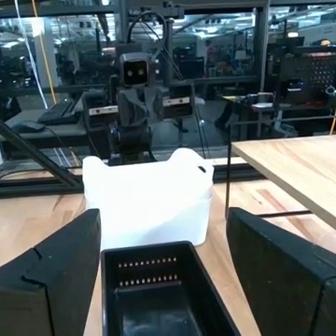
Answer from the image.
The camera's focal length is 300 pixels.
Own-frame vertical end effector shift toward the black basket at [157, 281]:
down
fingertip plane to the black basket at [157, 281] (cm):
21.3
